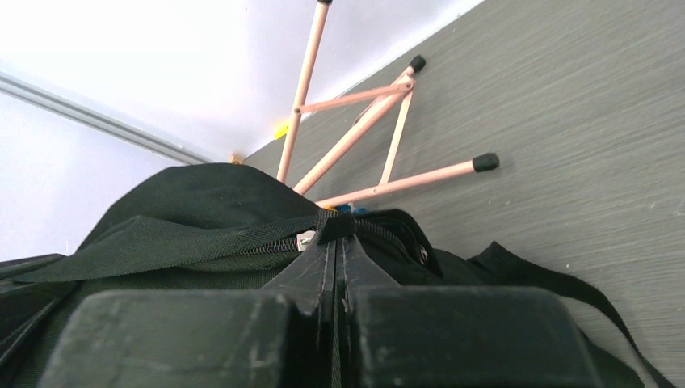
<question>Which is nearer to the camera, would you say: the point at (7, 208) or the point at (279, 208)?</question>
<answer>the point at (279, 208)</answer>
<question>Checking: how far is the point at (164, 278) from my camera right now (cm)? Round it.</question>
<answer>roughly 18 centimetres</answer>
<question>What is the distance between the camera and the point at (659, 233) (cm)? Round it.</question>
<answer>roughly 30 centimetres</answer>
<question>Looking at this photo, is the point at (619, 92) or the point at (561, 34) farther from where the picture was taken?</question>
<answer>the point at (561, 34)</answer>
